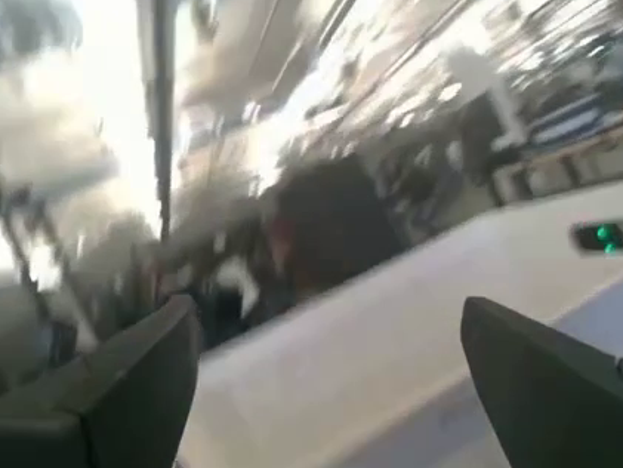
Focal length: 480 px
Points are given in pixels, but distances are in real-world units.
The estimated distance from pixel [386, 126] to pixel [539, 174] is 162cm.
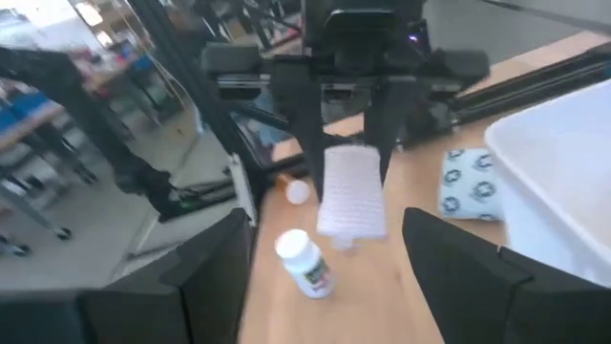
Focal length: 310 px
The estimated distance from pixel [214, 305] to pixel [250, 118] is 57cm.
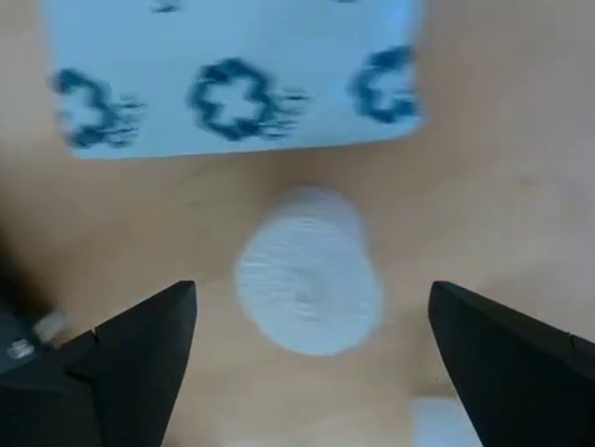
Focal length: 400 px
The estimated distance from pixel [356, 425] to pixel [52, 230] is 19cm.
